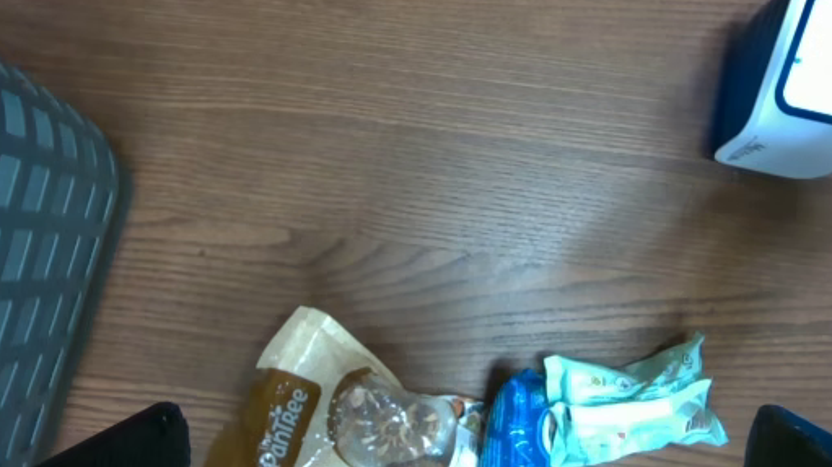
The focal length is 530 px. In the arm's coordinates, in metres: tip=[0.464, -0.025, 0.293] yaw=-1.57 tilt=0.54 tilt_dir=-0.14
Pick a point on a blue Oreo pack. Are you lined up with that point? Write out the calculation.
Blue Oreo pack: at (513, 459)
Spot straight below the gripper: (423, 323)
Error right in the picture ≈ 0.061 m
Error up in the picture ≈ -0.087 m
Picture right, in the arm's axes = (cos(yaw), sin(yaw)) = (cos(-1.57), sin(-1.57)) = (0.001, -1.000)
Picture up, in the arm's axes = (-sin(yaw), cos(yaw)) = (1.000, 0.001)
Move = error right × picture right + error up × picture up = 0.061 × (0.001, -1.000) + (-0.087) × (1.000, 0.001) = (-0.087, -0.061) m
Goal = tip + move = (0.464, -0.025) + (-0.087, -0.061) = (0.377, -0.086) m
Length of the move = √((-0.087)² + (-0.061)²) = 0.106 m
Lined up (within 0.02 m)? 0.106 ≥ 0.02, so no
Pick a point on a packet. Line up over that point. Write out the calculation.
Packet: at (344, 459)
Spot straight below the gripper: (423, 323)
Error right in the picture ≈ -0.051 m
Error up in the picture ≈ -0.087 m
Picture right, in the arm's axes = (cos(yaw), sin(yaw)) = (cos(-1.57), sin(-1.57)) = (0.001, -1.000)
Picture up, in the arm's axes = (-sin(yaw), cos(yaw)) = (1.000, 0.001)
Move = error right × picture right + error up × picture up = -0.051 × (0.001, -1.000) + (-0.087) × (1.000, 0.001) = (-0.087, 0.051) m
Goal = tip + move = (0.464, -0.025) + (-0.087, 0.051) = (0.377, 0.026) m
Length of the move = √((-0.087)² + 0.051²) = 0.101 m
Lined up before moving (within 0.02 m)? 0.101 ≥ 0.02, so no
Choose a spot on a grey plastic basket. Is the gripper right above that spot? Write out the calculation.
Grey plastic basket: at (31, 179)
Spot straight below the gripper: (423, 323)
Error right in the picture ≈ -0.206 m
Error up in the picture ≈ 0.080 m
Picture right, in the arm's axes = (cos(yaw), sin(yaw)) = (cos(-1.57), sin(-1.57)) = (0.001, -1.000)
Picture up, in the arm's axes = (-sin(yaw), cos(yaw)) = (1.000, 0.001)
Move = error right × picture right + error up × picture up = -0.206 × (0.001, -1.000) + 0.080 × (1.000, 0.001) = (0.080, 0.206) m
Goal = tip + move = (0.464, -0.025) + (0.080, 0.206) = (0.544, 0.181) m
Length of the move = √(0.080² + 0.206²) = 0.221 m
Lined up (within 0.02 m)? 0.221 ≥ 0.02, so no
